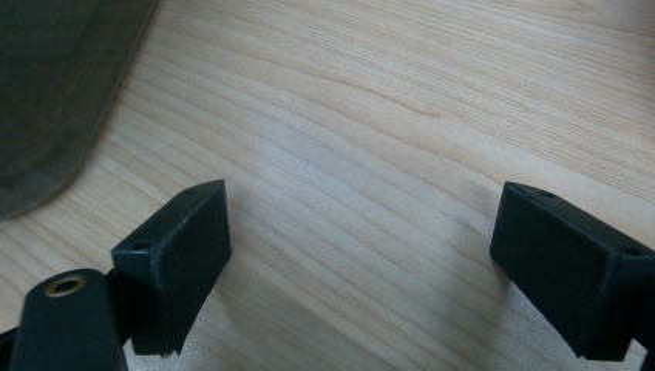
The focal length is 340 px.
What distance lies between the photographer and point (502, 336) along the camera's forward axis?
9.0cm

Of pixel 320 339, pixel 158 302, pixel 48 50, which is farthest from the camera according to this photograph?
pixel 48 50

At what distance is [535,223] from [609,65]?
110 mm

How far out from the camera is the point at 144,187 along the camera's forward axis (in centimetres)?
11.2

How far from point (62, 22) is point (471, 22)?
7.24 inches

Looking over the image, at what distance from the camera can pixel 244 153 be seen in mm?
118

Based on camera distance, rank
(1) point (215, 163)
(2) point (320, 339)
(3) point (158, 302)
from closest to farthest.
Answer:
(3) point (158, 302), (2) point (320, 339), (1) point (215, 163)

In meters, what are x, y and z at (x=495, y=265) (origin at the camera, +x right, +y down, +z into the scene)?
(0.050, 0.024, 0.099)

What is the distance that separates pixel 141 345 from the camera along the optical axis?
0.062 meters

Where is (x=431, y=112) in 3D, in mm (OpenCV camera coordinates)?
(39, -27, 126)

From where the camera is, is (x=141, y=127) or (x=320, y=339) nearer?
(x=320, y=339)

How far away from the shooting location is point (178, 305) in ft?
0.212

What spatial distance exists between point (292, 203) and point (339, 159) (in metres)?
0.022

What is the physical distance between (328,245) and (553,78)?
0.374 ft

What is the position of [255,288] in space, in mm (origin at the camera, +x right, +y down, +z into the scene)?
(-21, 30, 97)

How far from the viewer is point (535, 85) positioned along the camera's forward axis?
0.434ft

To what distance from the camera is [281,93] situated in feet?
0.429

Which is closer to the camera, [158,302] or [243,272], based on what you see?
[158,302]

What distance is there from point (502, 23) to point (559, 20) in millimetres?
26

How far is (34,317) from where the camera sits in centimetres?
4.9

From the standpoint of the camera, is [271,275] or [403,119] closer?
[271,275]

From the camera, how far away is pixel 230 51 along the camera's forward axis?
0.142m

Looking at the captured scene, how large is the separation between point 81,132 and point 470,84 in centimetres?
14.9
